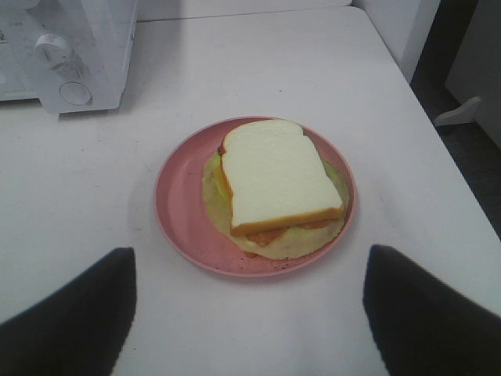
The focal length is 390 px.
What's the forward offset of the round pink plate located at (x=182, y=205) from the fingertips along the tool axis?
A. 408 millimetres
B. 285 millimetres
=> B
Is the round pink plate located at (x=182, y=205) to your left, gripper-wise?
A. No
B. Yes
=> B
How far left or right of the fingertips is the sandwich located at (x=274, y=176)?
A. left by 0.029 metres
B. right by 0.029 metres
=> B
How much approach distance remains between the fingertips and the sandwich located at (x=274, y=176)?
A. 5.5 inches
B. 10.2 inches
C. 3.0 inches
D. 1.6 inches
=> B
